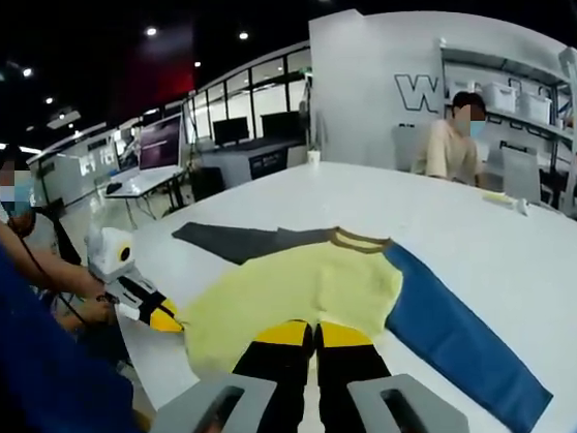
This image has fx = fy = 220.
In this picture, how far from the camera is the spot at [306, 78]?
2.75 metres

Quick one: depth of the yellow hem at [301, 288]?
0.35 metres

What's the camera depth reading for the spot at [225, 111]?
4.46 metres

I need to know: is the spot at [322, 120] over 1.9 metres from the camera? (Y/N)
Y

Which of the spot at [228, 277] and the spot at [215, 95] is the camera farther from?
The spot at [215, 95]

